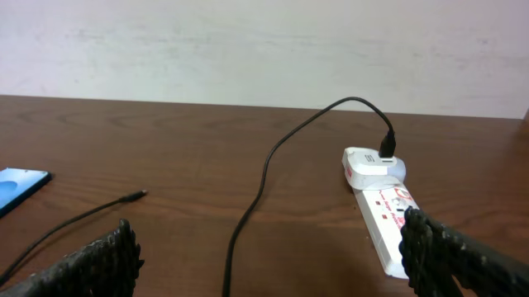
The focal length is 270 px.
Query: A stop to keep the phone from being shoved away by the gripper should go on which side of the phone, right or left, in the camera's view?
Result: Left.
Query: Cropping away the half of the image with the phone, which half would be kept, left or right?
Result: Right.
